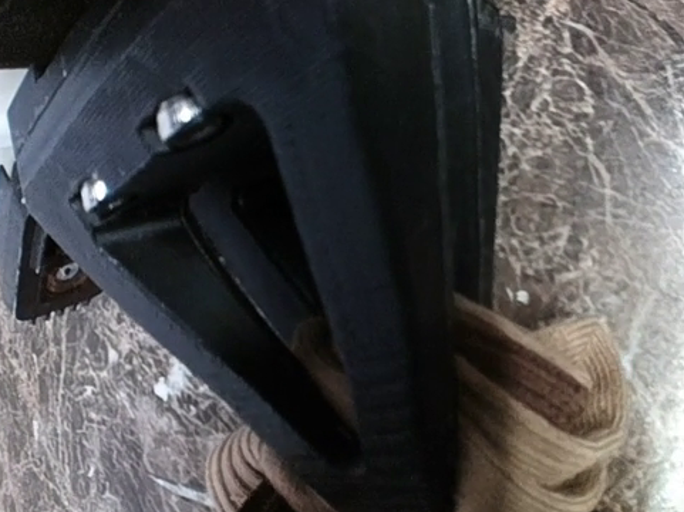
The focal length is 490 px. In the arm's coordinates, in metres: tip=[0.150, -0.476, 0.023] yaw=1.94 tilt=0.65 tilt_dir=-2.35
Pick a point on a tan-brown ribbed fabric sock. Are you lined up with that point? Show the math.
Tan-brown ribbed fabric sock: at (542, 394)
Where the gripper would land if lowered straight down: (413, 477)
Offset right in the picture: about 0.027 m
Offset up in the picture: about 0.024 m
Picture right, in the arm's axes = (cos(yaw), sin(yaw)) = (cos(1.94), sin(1.94)) = (-0.361, 0.933)
Picture up, in the arm's axes = (-sin(yaw), cos(yaw)) = (-0.933, -0.361)
Move = offset right * picture right + offset up * picture up = 0.027 * (-0.361, 0.933) + 0.024 * (-0.933, -0.361) = (-0.032, 0.017) m
Target = tip + move = (0.150, -0.476) + (-0.032, 0.017) = (0.118, -0.459) m
Length of the move = sqrt((-0.032)^2 + 0.017^2) = 0.036 m
Lined up (within 0.02 m)? 0.036 >= 0.02, so no
